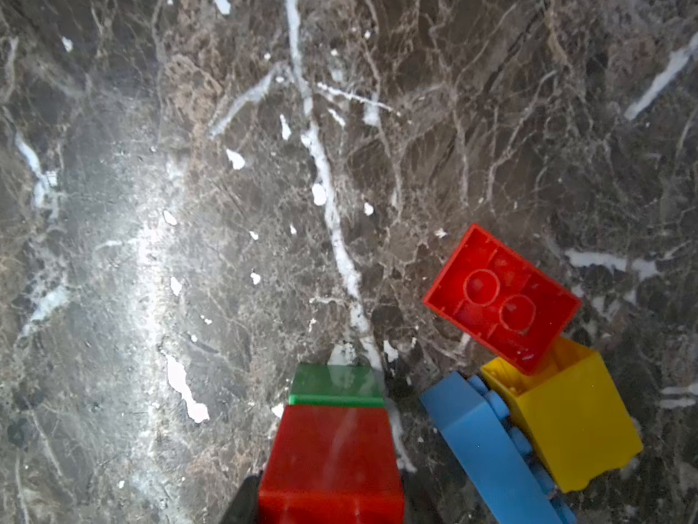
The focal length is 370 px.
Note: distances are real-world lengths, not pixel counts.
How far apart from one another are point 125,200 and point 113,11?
0.067 metres

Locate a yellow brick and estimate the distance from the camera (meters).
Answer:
(569, 428), 0.133 meters

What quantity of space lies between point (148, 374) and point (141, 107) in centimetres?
10.3

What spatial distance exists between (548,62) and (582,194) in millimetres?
50

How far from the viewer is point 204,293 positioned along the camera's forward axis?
0.500ft

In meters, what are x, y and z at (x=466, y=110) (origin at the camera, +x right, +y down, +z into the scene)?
(0.046, -0.056, 0.155)

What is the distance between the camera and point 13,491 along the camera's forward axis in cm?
15.3

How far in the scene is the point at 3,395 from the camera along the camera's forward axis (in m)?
0.150

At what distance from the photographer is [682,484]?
6.82 inches

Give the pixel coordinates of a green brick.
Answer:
[337, 384]

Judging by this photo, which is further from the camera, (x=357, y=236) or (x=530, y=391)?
(x=357, y=236)

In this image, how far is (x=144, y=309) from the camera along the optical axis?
0.151 m

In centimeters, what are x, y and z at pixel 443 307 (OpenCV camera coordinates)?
(3.4, 1.6, 13.7)

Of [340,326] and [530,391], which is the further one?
[340,326]

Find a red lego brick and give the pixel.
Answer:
[332, 458]

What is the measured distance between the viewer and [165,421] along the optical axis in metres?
0.155

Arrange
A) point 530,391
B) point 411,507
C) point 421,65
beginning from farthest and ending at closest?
point 421,65 → point 530,391 → point 411,507

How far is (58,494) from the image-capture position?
154mm

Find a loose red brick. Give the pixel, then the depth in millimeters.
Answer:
(502, 298), 139 millimeters

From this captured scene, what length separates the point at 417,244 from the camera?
6.19 inches

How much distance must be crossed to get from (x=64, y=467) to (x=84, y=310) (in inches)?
2.65
